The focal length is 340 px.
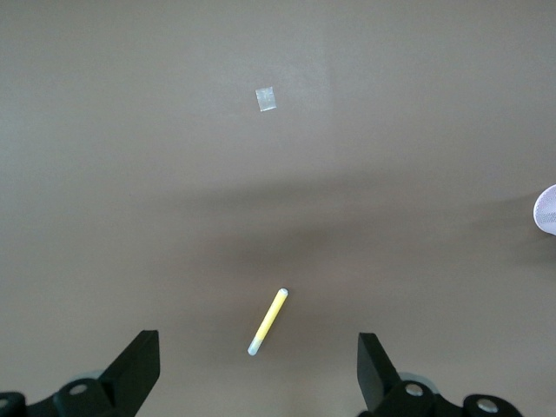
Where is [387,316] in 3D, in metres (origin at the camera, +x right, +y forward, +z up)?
(0.178, 0.563, -0.175)

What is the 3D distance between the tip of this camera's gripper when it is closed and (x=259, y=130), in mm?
371

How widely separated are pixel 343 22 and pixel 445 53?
0.146 m

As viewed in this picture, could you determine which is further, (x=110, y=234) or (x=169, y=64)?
(x=110, y=234)

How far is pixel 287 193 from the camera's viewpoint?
0.511m

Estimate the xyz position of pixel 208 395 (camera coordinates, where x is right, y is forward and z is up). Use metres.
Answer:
(-0.132, 0.609, -0.334)

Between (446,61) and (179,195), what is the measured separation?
0.428m

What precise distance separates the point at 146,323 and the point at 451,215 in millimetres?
528

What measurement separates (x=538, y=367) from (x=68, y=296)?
0.819m

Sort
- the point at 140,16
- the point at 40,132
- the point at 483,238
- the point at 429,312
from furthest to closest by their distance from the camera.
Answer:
the point at 429,312 > the point at 483,238 > the point at 40,132 > the point at 140,16

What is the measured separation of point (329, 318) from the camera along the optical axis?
0.565 metres

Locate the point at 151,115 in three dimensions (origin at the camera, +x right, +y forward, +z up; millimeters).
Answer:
(-186, 483, 140)

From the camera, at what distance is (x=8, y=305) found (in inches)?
22.19

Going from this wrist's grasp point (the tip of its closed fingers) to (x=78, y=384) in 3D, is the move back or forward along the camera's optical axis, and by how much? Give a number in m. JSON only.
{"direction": "back", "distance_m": 0.060}

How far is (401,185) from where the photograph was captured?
1.658ft

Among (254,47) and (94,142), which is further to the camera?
(94,142)

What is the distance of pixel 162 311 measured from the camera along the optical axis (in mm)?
564

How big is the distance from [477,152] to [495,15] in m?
0.181

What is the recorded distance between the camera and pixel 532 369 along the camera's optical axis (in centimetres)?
58.8

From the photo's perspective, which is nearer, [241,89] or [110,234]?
[241,89]

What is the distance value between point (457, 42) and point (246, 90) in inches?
11.65

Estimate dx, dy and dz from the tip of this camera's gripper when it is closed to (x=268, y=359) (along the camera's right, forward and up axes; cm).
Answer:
(-1.2, 42.2, -19.5)

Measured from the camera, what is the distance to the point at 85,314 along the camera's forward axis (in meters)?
0.568

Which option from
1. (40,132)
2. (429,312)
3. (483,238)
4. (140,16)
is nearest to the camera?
(140,16)

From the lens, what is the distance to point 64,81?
472 mm

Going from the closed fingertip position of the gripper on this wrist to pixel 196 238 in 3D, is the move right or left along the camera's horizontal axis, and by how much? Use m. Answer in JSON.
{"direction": "left", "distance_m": 0.122}

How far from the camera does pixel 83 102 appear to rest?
0.479m
